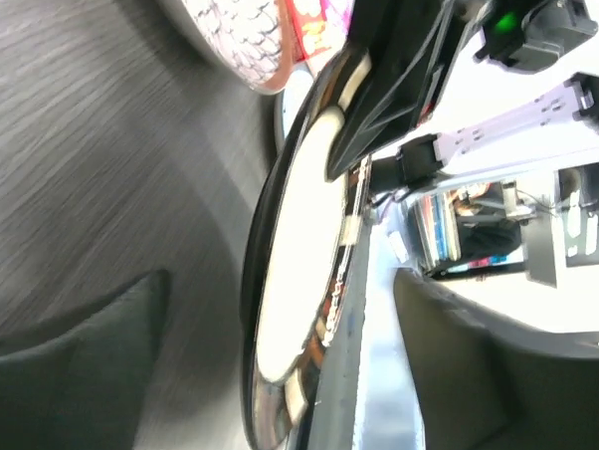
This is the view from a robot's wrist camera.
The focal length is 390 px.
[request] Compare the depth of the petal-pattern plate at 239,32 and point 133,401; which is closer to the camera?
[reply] point 133,401
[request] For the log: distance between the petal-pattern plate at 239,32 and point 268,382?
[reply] approximately 28.4 centimetres
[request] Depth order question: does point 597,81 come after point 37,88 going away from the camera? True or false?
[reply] true
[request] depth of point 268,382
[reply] approximately 21.4 centimetres
